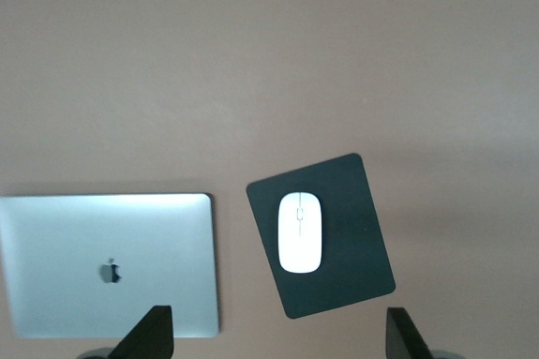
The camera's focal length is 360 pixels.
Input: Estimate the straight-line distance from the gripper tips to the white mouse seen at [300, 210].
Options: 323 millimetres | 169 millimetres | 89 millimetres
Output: 323 millimetres
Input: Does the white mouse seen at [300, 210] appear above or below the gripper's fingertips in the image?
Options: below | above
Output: above
